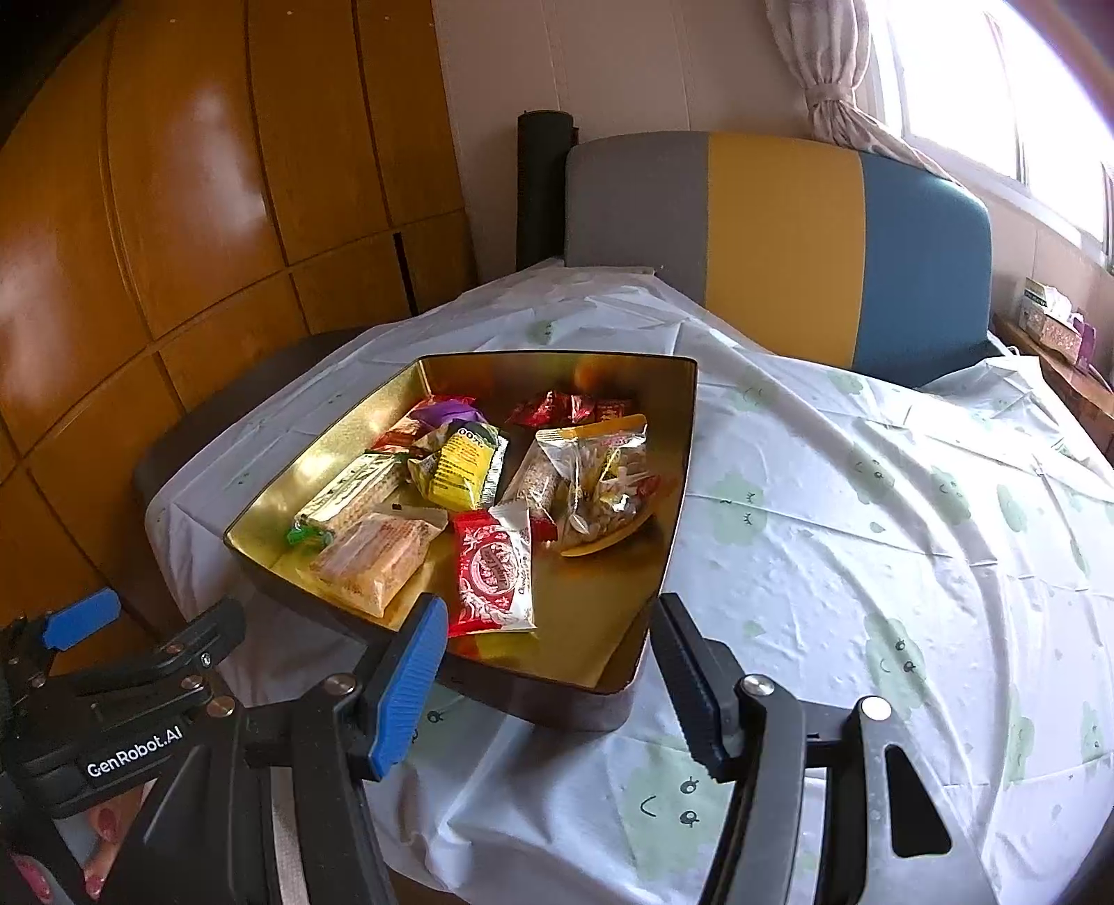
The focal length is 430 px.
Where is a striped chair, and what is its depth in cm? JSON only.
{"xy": [779, 237], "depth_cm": 72.4}
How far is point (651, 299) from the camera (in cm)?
60.4
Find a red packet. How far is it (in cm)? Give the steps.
Location: (494, 570)
Edge pixels: (457, 570), (531, 566)
Size in pixels = sqrt((531 - 457)^2 + (570 - 566)^2) = 74 px
True size ≈ 4.0 cm
Distance = focal length * true size / size in pixels = 430 * 4.0 / 74 = 23.2 cm
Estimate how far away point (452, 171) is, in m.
1.18
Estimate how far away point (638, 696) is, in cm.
17.8
